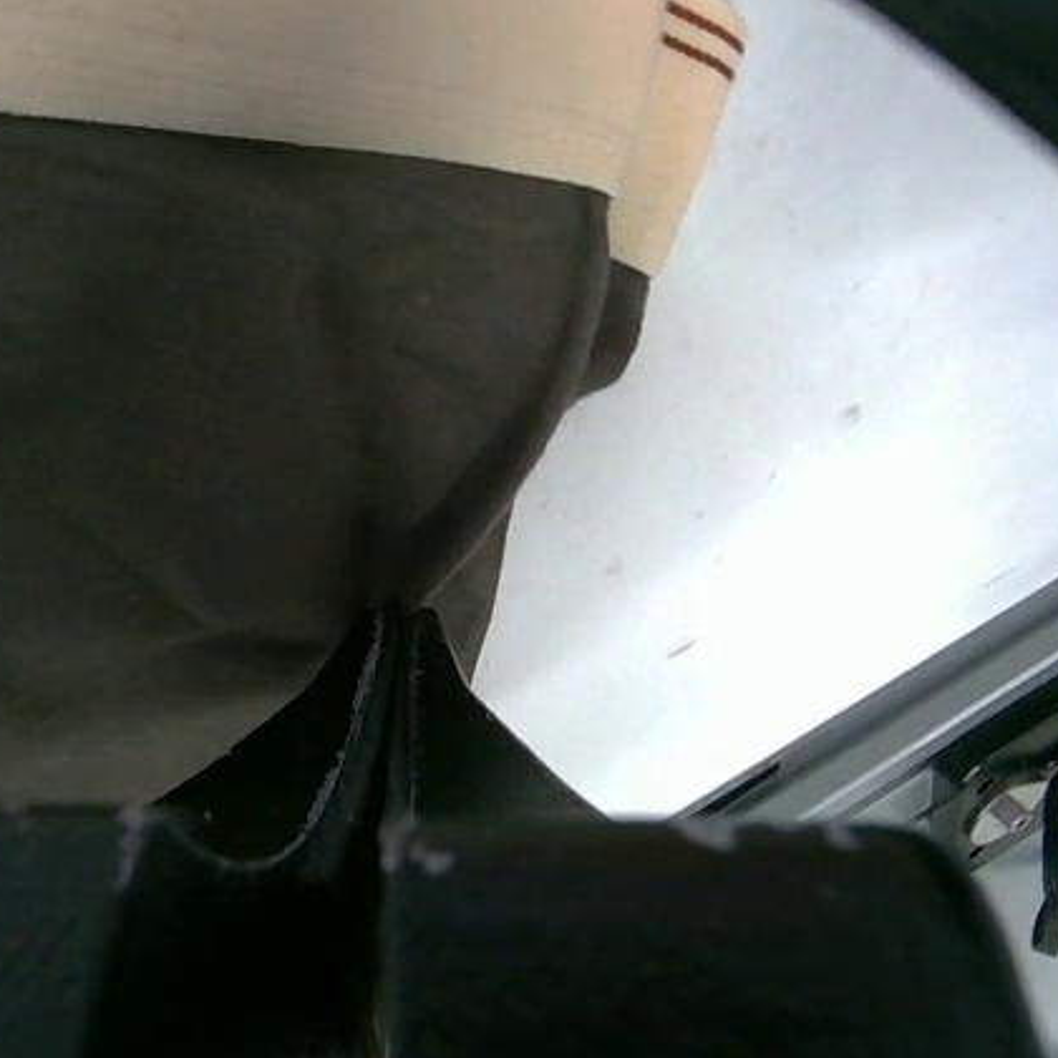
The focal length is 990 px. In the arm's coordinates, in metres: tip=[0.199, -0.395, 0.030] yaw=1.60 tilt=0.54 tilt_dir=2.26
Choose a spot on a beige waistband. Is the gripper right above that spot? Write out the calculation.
Beige waistband: pixel (482, 31)
Going straight down, the gripper lands at: (407, 624)
Offset right in the picture ~ 0.007 m
Offset up in the picture ~ 0.082 m
Picture right, in the arm's axes = (cos(yaw), sin(yaw)) = (cos(1.60), sin(1.60)) = (-0.029, 1.000)
Picture up, in the arm's axes = (-sin(yaw), cos(yaw)) = (-1.000, -0.029)
Move = offset right * picture right + offset up * picture up = 0.007 * (-0.029, 1.000) + 0.082 * (-1.000, -0.029) = (-0.082, 0.005) m
Target = tip + move = (0.199, -0.395) + (-0.082, 0.005) = (0.117, -0.390) m
Distance to move = sqrt((-0.082)**2 + 0.005**2) = 0.082 m
Lined up (within 0.02 m)? 0.082 >= 0.02, so no
